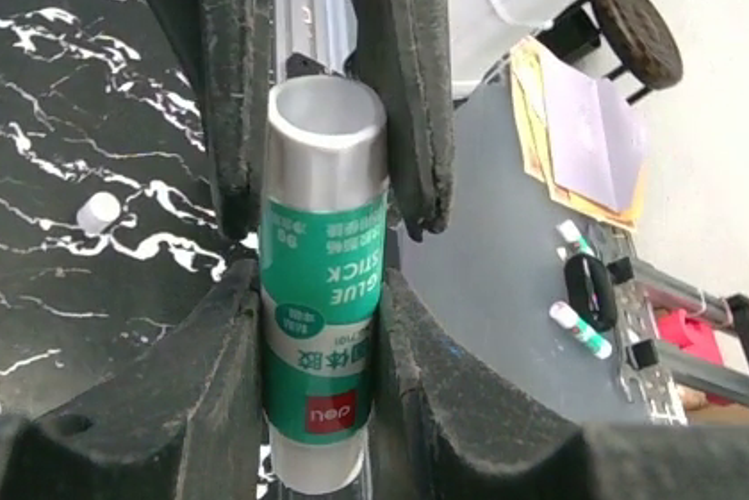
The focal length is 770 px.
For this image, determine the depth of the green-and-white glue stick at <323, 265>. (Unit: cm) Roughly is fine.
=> 11 cm.
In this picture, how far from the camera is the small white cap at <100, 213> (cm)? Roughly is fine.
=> 49 cm.
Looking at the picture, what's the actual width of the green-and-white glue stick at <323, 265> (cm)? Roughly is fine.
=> 2 cm.
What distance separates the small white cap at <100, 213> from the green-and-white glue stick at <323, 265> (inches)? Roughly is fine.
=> 16 in.
